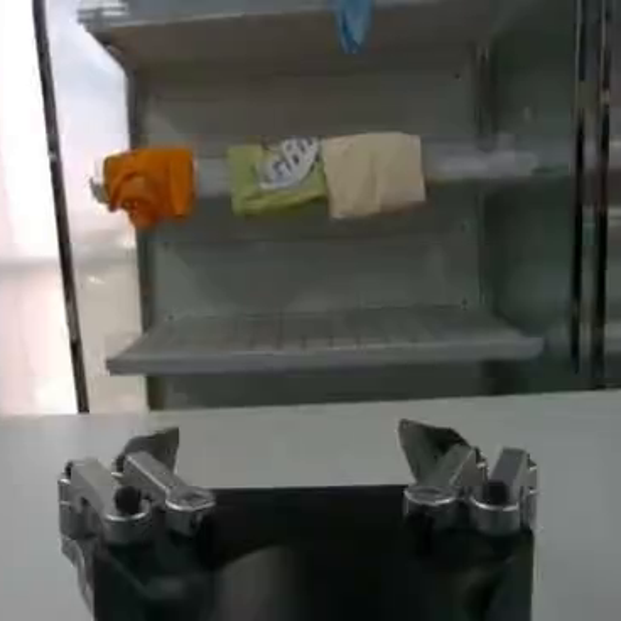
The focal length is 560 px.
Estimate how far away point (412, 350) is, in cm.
113.3
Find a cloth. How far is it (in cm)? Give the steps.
Position in the image: (372, 162)
Edges: (326, 180), (421, 168)
Size in the image = sqrt((421 - 326)**2 + (180 - 168)**2) = 96 px
Real size ~ 18.7 cm
Distance = focal length * real size / size in the image = 560 * 18.7 / 96 = 109.1 cm
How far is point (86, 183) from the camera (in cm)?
115.7
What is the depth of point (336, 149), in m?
1.10
